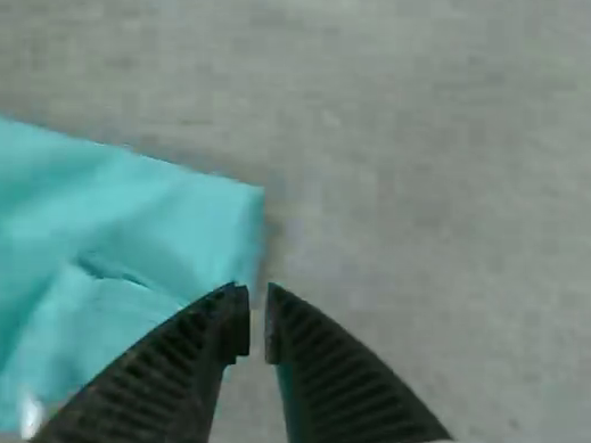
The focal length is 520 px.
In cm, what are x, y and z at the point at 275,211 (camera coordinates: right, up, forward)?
(-1.1, 0.6, 28.0)

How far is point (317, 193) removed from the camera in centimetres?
28.7

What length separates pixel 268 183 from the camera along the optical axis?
0.28m

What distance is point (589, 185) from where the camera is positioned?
0.34m

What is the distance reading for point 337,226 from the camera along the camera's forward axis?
0.953ft

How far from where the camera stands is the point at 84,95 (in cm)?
25.3

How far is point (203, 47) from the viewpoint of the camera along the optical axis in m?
0.27

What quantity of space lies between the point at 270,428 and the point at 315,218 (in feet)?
0.39

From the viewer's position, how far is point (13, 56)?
24.4cm

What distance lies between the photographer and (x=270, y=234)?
0.28m

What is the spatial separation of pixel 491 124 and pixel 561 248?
9.2cm

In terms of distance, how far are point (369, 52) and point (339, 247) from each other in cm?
11.2

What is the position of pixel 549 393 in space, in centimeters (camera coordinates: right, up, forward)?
(16.0, -10.9, 33.2)

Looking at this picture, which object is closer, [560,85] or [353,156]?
[353,156]

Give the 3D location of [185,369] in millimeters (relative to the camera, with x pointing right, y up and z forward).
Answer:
(-21, -29, 99)

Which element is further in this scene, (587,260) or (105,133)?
(587,260)

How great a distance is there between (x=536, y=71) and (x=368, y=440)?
1.015 feet

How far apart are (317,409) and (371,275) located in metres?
0.21

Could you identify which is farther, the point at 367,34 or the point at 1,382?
the point at 367,34

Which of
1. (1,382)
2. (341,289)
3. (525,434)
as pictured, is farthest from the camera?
(525,434)

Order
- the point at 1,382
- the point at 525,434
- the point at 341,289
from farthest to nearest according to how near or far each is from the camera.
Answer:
the point at 525,434 > the point at 341,289 > the point at 1,382

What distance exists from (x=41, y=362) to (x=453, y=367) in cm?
22.7

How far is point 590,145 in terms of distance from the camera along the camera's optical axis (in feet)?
1.12
